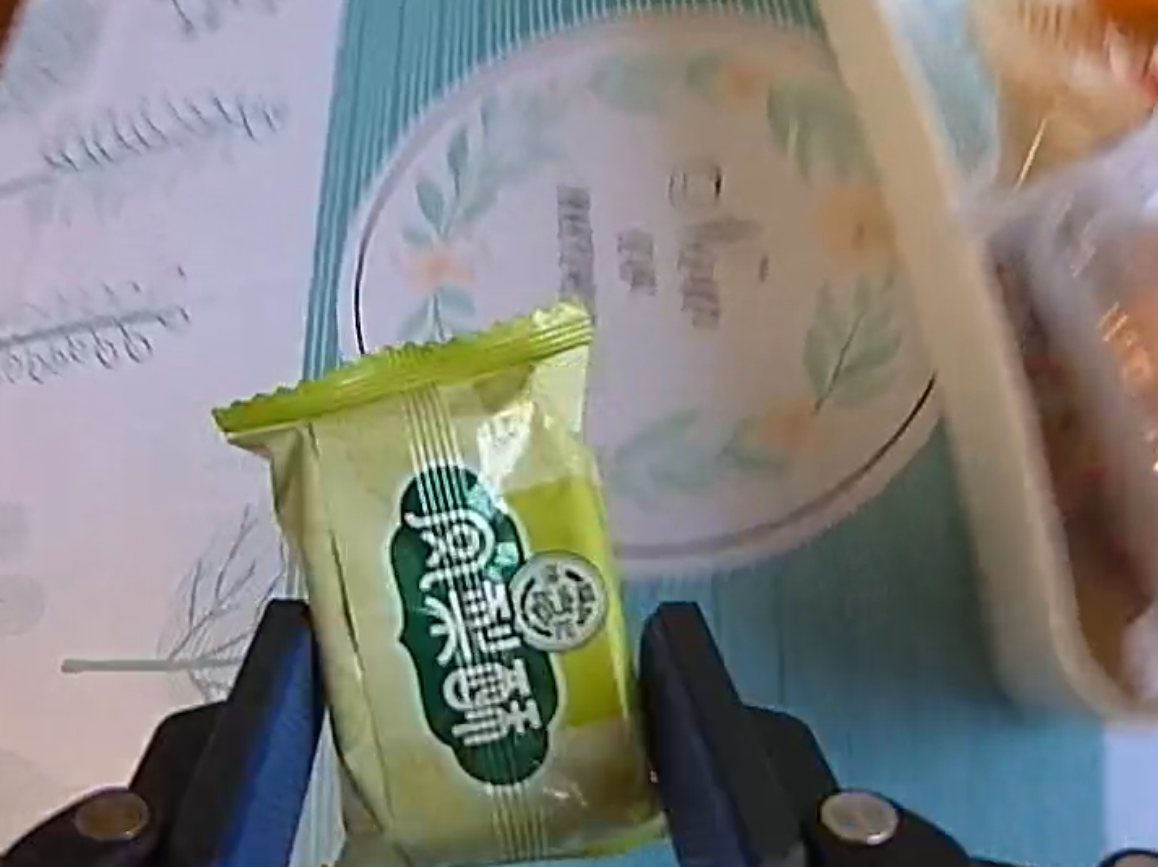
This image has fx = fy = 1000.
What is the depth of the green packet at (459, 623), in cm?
12.6
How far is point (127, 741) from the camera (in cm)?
29.7
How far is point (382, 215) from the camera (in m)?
0.35
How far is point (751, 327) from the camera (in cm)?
29.4
